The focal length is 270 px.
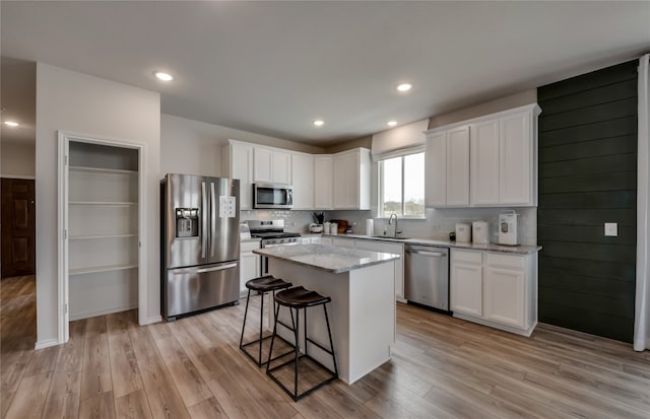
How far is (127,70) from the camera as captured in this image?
9.09 ft

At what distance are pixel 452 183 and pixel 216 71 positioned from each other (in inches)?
125

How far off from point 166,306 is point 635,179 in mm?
5160

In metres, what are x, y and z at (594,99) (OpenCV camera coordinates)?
(2.81, -1.15, 2.84)

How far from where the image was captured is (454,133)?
12.0 feet

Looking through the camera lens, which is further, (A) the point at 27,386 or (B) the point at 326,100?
(B) the point at 326,100

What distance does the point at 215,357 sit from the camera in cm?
245

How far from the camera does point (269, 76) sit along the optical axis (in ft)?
9.57

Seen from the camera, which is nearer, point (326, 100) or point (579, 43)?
point (579, 43)

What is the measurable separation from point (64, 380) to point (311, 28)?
3.36 m

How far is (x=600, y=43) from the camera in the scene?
2.33m

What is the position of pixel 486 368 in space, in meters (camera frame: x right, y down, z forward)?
(1.35, 1.33, 2.27)

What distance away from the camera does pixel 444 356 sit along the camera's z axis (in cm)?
247

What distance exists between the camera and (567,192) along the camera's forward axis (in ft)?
9.85

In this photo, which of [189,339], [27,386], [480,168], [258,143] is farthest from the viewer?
[258,143]

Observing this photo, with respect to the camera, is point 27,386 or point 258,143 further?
point 258,143

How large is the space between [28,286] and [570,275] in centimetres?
811

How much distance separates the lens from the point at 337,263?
213cm

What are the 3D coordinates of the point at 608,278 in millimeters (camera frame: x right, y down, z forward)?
(2888, 703, 2770)

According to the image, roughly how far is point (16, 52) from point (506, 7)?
406cm

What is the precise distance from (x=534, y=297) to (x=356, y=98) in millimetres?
3162

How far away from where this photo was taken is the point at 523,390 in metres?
2.01

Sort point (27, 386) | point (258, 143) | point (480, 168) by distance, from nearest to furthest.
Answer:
point (27, 386), point (480, 168), point (258, 143)
